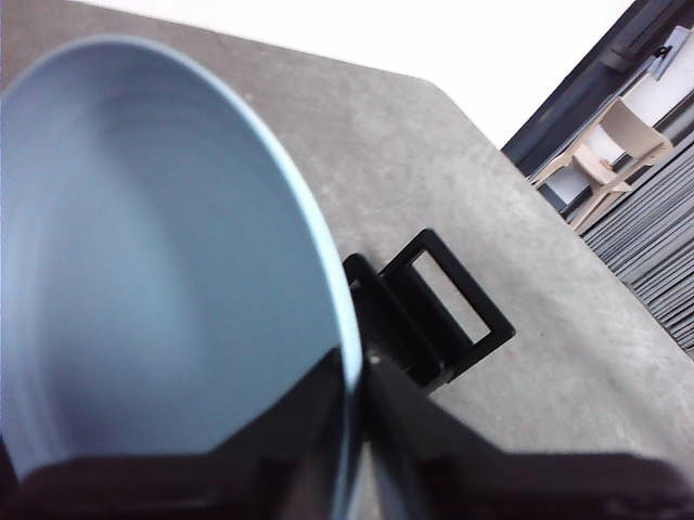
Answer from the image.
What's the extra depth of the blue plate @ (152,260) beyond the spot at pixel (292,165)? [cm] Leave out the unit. 4.6
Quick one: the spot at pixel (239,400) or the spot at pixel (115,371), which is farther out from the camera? spot at pixel (115,371)
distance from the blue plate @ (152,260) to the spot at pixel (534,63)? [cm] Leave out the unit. 135.6
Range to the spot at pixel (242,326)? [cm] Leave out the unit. 16.9
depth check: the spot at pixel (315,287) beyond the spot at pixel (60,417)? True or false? false
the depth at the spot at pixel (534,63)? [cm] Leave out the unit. 131.2
